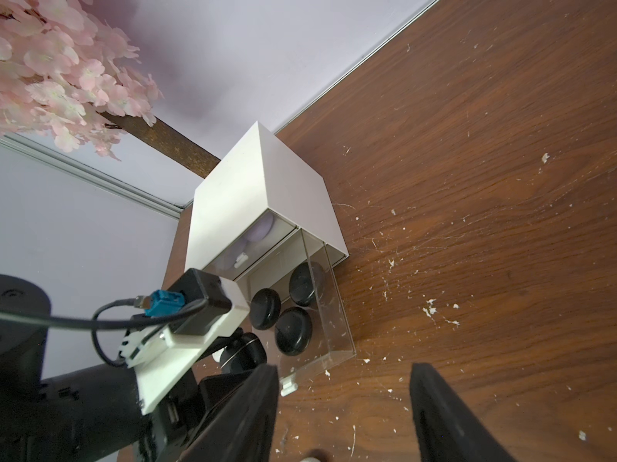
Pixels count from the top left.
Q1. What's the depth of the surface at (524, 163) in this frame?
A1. 250 mm.

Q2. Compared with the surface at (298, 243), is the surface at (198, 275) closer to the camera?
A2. Yes.

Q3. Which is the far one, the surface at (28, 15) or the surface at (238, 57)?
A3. The surface at (238, 57).

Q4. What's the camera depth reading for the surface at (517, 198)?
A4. 243 mm.

